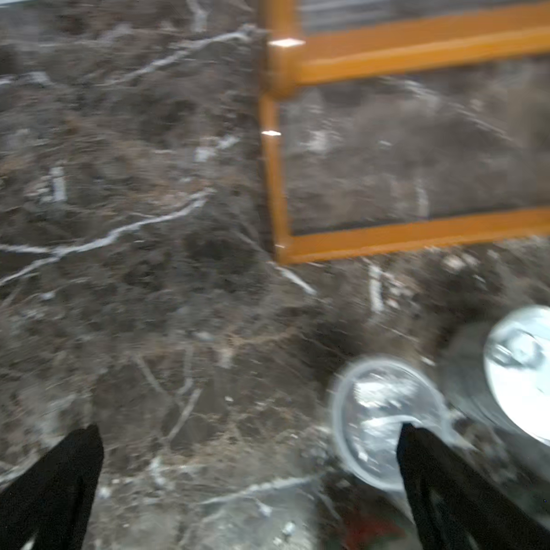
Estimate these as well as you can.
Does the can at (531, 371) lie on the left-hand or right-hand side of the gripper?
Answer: right
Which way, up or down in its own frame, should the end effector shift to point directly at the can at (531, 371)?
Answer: down
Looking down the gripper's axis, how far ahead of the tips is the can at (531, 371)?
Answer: 78 millimetres
